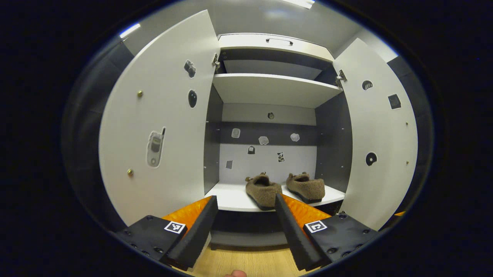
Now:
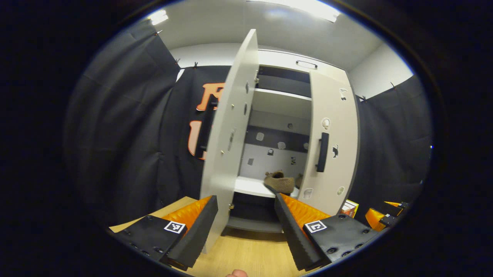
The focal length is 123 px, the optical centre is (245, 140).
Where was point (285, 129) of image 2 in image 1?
[265, 121]
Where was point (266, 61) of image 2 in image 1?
[231, 43]
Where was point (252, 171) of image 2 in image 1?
[232, 175]
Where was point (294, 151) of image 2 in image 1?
[280, 145]
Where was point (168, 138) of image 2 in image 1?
hidden
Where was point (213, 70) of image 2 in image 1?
hidden
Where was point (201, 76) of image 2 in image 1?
hidden
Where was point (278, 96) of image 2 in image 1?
[247, 79]
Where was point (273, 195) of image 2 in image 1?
[257, 208]
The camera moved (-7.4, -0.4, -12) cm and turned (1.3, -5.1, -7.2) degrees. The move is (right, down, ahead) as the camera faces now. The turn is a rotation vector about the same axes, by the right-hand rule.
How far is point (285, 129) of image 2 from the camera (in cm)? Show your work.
Same point in image 1: (265, 121)
Lens distortion: small
Corrected for the turn = (265, 121) rotated by (-1.3, 5.1, 7.2) degrees = (278, 127)
Disparity in x = 278 - 285 = -7 px, too small to triangulate
Depth ~ 69.9 cm
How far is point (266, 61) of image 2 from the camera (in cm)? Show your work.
Same point in image 1: (231, 43)
Lens distortion: too large to triangulate
Depth ~ 47.7 cm
